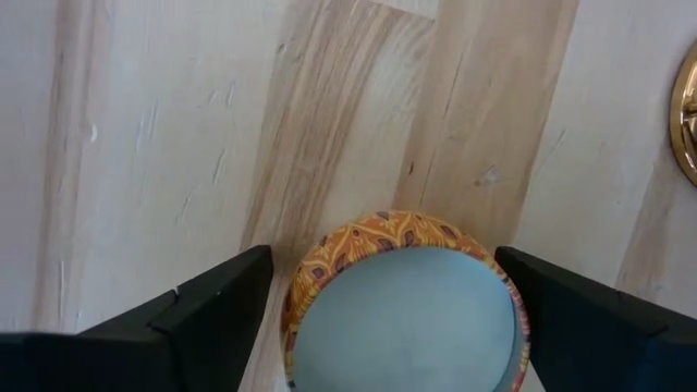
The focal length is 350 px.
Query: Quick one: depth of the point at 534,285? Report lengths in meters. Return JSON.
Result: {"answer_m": 0.086}
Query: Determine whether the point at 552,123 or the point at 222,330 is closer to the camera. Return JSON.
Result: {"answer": "point at 222,330"}
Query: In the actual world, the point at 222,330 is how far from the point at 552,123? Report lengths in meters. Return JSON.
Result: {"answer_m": 0.114}
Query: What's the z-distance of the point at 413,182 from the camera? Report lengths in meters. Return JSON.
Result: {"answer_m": 0.113}
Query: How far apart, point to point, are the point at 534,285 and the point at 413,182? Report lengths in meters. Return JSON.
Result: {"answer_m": 0.045}
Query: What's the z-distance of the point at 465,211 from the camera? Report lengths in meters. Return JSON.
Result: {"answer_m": 0.116}
